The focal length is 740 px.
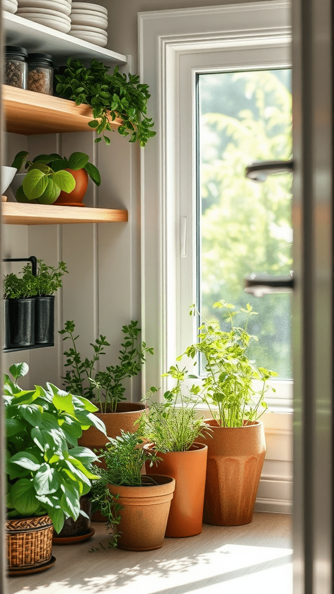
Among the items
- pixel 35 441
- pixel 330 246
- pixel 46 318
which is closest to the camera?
pixel 330 246

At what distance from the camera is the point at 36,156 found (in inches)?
126

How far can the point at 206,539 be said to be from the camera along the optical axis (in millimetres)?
2730

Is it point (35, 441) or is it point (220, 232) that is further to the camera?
point (220, 232)

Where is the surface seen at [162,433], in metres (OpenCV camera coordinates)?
(-0.02, 0.51, 2.74)

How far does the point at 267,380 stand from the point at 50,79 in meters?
1.47

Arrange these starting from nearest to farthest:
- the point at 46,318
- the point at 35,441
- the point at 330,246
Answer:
the point at 330,246 < the point at 35,441 < the point at 46,318

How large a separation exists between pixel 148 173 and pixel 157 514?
139cm

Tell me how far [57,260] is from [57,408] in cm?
100

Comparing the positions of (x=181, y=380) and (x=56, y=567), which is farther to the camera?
(x=181, y=380)

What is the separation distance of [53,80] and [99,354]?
1134 mm

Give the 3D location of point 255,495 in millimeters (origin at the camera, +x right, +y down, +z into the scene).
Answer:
(347, 778, 2898)

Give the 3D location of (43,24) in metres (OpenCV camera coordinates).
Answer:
(-0.46, -1.01, 2.74)

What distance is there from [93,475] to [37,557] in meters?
0.31

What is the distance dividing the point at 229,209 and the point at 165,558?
1.45 m

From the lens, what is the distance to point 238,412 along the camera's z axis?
2.87 meters

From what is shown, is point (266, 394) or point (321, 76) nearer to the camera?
point (321, 76)

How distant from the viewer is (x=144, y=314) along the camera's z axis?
3141mm

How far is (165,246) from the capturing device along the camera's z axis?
3123mm

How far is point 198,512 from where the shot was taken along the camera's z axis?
2768 millimetres

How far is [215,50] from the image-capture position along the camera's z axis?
312 cm

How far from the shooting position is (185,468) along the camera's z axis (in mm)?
2707

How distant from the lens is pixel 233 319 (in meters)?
3.19
